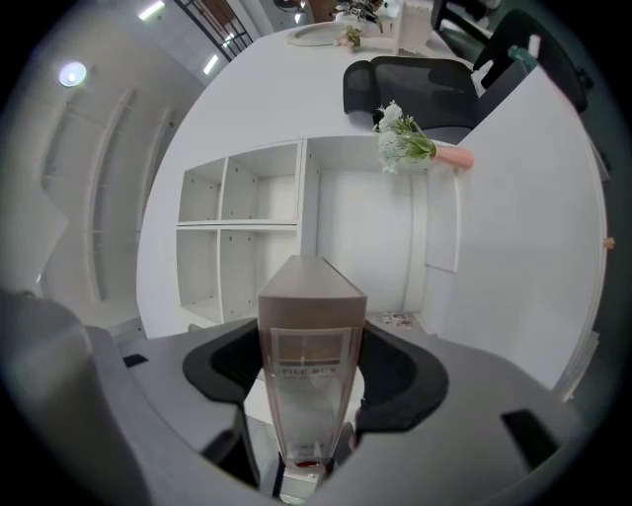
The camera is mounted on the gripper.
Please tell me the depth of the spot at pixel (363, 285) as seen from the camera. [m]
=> 0.649 meters or so.
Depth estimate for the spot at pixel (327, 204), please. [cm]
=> The spot at pixel (327, 204) sits about 66.7 centimeters away.
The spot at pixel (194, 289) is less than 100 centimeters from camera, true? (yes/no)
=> yes
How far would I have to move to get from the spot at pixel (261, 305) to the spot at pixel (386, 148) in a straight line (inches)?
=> Just about 17.2 inches.
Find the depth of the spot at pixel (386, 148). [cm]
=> Roughly 31.9 centimeters from the viewpoint.
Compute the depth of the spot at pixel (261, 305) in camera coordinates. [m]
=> 0.070 meters.
